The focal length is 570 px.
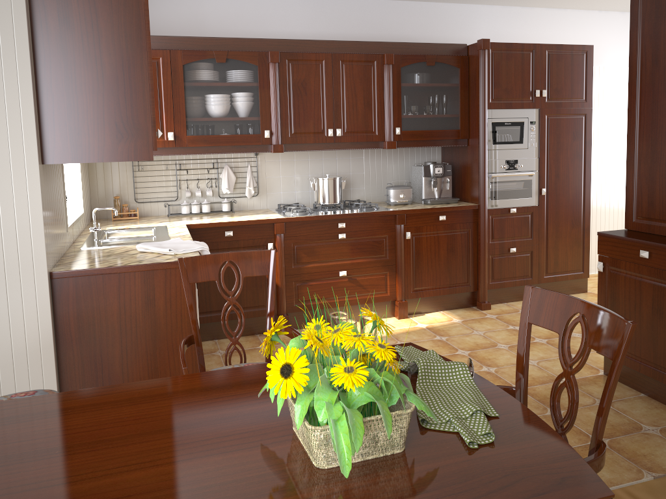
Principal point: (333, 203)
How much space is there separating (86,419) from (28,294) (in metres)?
1.29

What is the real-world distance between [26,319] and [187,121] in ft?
6.08

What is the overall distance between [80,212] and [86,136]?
138 centimetres

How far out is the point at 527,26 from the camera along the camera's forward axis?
505 centimetres

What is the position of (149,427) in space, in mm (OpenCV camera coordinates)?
(-365, 446, 1146)

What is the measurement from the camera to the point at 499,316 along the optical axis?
4.23 m

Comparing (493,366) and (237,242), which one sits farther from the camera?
(237,242)

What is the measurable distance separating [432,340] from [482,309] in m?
0.79

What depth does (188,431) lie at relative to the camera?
113cm

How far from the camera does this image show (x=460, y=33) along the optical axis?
4.86m

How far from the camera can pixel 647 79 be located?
2906 mm

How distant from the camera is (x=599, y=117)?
5.36 metres

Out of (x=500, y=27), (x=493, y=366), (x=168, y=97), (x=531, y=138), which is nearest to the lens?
(x=493, y=366)

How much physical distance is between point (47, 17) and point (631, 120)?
2824 mm

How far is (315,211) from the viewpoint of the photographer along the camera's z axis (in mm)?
4205

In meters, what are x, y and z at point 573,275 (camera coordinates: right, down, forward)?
(1.98, 0.59, 4.73)

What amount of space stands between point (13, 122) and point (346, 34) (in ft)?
9.51

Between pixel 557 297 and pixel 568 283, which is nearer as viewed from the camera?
pixel 557 297

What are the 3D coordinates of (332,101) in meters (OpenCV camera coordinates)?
(-0.01, -0.73, 4.10)

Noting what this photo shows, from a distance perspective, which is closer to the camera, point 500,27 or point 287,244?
point 287,244

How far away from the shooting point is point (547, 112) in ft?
14.8

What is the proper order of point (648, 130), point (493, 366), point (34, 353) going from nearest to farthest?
point (34, 353) < point (648, 130) < point (493, 366)

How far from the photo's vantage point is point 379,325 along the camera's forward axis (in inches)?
43.2
